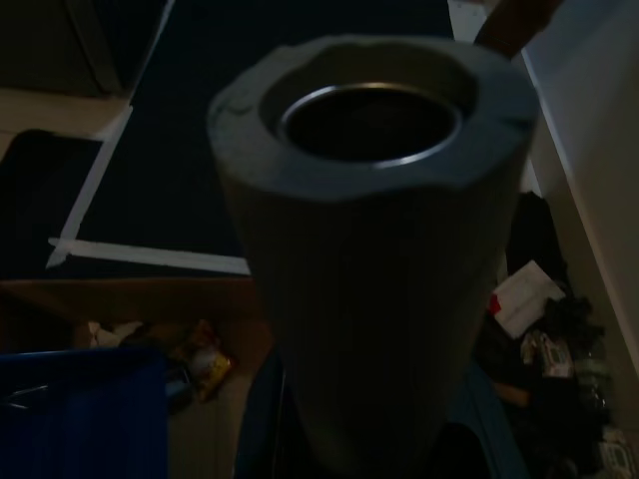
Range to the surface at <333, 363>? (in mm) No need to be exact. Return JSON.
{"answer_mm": 53}

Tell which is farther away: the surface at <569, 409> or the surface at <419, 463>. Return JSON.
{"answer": "surface at <569, 409>"}

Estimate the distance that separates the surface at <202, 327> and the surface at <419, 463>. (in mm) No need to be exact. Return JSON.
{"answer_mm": 673}

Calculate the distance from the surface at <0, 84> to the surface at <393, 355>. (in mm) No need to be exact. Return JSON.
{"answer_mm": 1236}

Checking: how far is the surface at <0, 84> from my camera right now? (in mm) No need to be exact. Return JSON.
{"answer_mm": 950}

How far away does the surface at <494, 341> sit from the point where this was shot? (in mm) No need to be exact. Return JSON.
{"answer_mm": 782}

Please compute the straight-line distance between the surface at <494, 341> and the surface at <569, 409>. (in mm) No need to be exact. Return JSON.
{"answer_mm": 177}

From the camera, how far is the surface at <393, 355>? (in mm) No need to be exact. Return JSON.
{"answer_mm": 50}

